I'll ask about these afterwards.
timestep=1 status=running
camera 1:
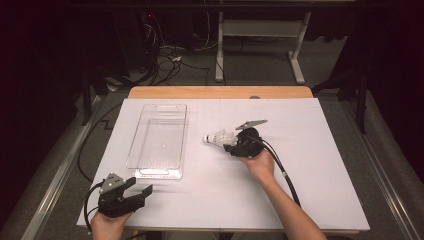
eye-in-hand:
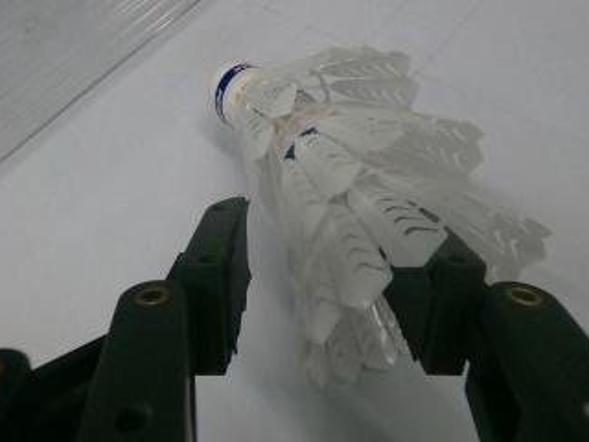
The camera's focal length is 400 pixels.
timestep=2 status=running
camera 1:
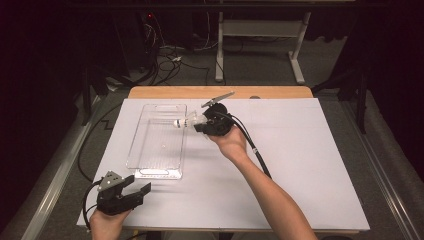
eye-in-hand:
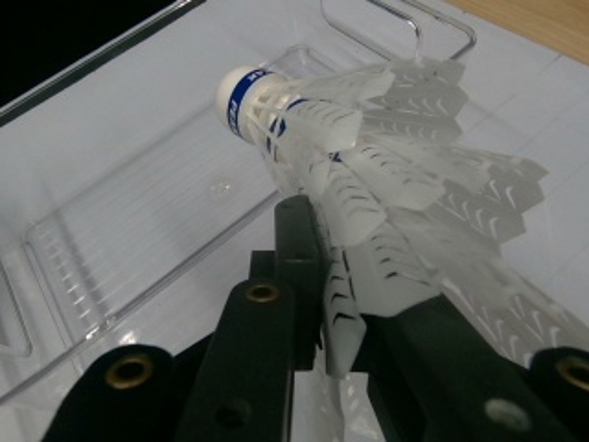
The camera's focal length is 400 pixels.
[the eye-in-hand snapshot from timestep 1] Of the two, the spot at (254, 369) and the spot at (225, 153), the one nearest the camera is the spot at (254, 369).
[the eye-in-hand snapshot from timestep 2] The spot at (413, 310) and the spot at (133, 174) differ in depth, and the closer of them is the spot at (413, 310).
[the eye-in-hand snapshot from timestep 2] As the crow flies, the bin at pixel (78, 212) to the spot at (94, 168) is 39mm.
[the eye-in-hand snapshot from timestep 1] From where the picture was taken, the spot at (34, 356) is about 138mm away.
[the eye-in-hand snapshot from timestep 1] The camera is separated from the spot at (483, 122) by 156mm.
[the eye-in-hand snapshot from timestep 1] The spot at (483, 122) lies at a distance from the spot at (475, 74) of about 25mm.
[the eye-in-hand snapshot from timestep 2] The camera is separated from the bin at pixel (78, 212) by 273mm.
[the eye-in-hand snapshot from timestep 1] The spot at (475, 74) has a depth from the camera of 167mm.
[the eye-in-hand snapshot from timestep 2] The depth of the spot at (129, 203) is 270mm.
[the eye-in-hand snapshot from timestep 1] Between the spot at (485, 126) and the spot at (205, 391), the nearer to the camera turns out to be the spot at (205, 391).
